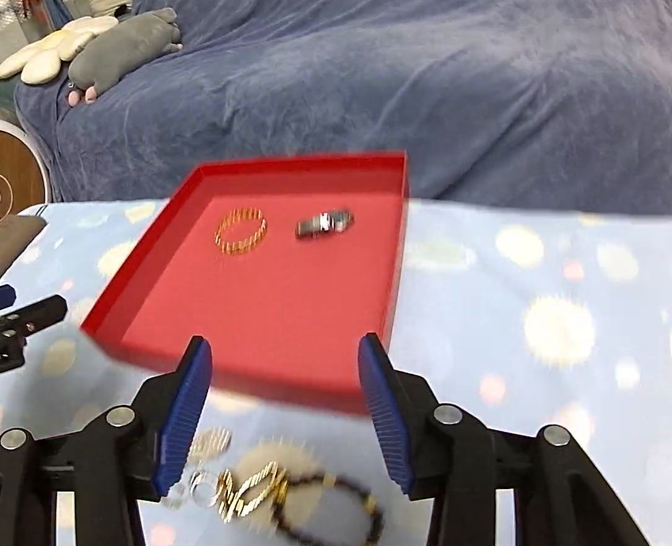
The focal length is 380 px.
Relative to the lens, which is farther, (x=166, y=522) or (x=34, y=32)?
(x=34, y=32)

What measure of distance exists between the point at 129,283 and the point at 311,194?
8.27 inches

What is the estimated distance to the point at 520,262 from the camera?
30.7 cm

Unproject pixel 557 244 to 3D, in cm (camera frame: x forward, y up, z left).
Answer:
(31.1, 2.2, -20.7)

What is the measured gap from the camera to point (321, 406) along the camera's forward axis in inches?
9.16

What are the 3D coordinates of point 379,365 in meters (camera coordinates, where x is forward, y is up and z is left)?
(0.104, -0.026, -0.012)

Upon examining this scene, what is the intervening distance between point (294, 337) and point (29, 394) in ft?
0.893

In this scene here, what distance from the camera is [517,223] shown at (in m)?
0.337

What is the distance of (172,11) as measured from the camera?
101.1 centimetres

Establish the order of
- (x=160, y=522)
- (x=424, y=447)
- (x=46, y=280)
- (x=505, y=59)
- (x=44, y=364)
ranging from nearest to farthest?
1. (x=424, y=447)
2. (x=160, y=522)
3. (x=44, y=364)
4. (x=46, y=280)
5. (x=505, y=59)

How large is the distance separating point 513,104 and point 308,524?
2.403ft

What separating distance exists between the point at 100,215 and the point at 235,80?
50.3 cm

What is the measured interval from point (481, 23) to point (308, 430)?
0.959 metres

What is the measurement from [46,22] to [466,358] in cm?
191.0

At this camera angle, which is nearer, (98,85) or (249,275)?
(249,275)

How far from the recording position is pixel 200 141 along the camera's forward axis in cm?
84.3

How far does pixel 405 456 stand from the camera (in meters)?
0.075

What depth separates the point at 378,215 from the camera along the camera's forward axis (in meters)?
0.368

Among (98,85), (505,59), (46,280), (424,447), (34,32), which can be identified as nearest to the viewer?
(424,447)

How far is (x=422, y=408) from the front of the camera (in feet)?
0.283

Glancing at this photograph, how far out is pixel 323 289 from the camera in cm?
31.9

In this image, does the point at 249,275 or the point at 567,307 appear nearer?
the point at 567,307

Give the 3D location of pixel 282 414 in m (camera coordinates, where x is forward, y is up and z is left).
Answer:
(0.249, -0.098, 0.035)
